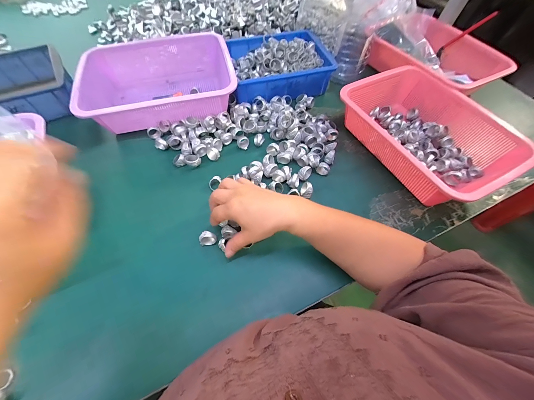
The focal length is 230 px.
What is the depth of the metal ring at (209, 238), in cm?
35.1
